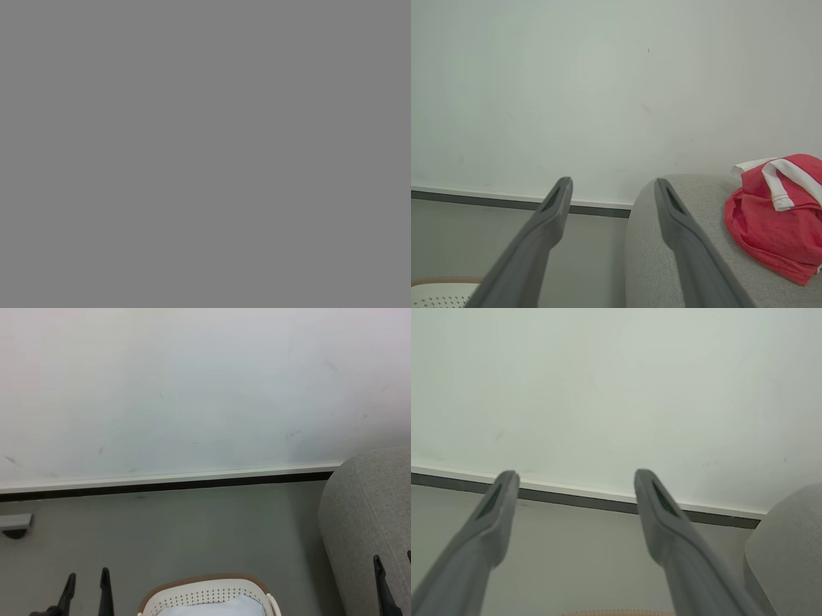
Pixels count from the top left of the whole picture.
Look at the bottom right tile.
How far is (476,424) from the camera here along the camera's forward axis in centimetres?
67.0

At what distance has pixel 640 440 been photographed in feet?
2.502

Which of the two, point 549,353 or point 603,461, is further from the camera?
point 603,461

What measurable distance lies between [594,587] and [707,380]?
542mm

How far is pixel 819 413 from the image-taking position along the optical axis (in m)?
0.792

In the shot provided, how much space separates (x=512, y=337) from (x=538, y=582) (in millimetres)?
538

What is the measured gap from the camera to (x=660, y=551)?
0.286 ft

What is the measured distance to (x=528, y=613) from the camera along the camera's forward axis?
55.4 centimetres

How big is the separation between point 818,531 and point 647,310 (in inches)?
20.58

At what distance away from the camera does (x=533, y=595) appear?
1.928 ft

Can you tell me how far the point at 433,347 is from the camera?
0.562 m

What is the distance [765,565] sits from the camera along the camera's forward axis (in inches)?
25.35

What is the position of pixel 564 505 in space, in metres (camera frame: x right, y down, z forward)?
(-0.153, 0.128, 0.840)

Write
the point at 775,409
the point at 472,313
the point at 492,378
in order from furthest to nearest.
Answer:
1. the point at 775,409
2. the point at 492,378
3. the point at 472,313

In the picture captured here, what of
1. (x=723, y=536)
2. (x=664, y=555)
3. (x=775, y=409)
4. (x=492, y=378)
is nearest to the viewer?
(x=664, y=555)

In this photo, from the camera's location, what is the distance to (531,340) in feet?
1.935

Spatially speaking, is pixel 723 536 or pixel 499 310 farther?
pixel 723 536

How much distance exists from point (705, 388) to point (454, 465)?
67.0 centimetres

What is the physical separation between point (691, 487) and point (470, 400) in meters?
0.643

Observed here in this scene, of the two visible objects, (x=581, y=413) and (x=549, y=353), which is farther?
(x=581, y=413)

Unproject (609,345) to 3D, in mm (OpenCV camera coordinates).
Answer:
(-15, -253, 624)

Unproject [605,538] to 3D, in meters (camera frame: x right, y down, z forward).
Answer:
(-0.031, 0.205, 0.782)

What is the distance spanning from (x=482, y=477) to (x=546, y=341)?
1.314ft
